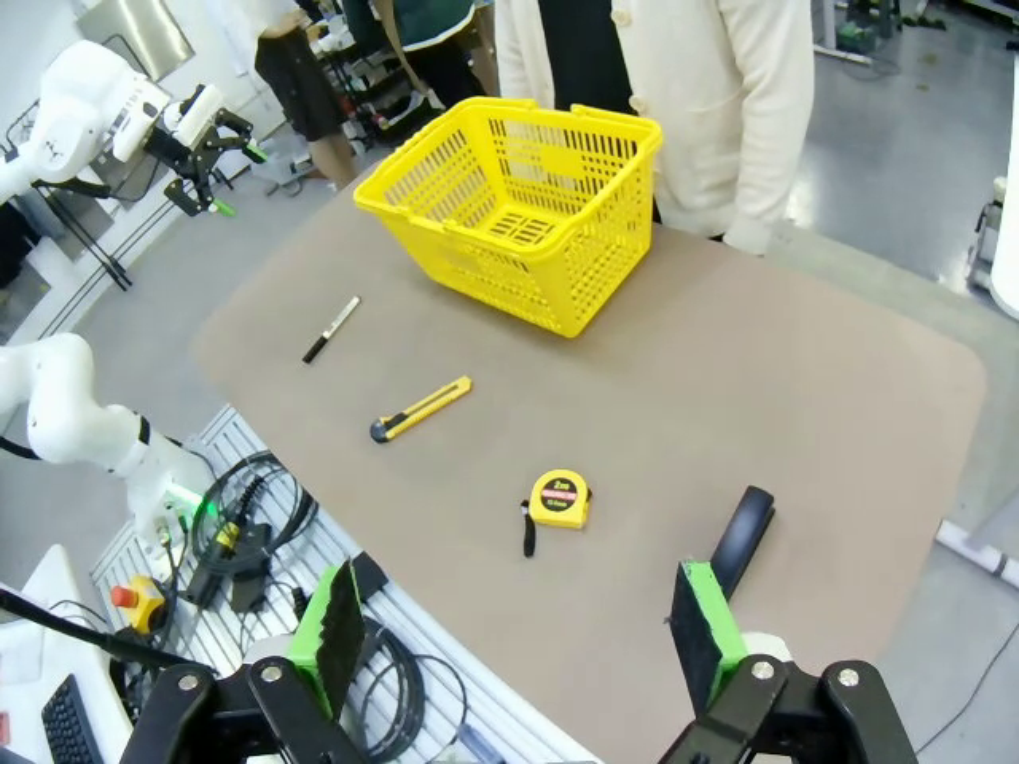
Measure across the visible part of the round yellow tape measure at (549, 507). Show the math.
Actual size: about 7.4 cm
Edge pixels: (526, 521), (587, 487)
Size in pixels = sqrt((587 - 526)^2 + (521 - 487)^2) = 70 px
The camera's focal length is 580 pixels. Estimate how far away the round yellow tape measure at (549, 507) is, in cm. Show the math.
Distance from the camera = focal length * actual size / size in pixels = 580 * 7.4 / 70 = 61.3 cm
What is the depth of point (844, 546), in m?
0.478
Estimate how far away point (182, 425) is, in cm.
230.1
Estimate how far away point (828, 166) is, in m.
2.029
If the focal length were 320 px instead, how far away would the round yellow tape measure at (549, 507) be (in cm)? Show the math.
Distance from the camera = focal length * actual size / size in pixels = 320 * 7.4 / 70 = 33.8 cm
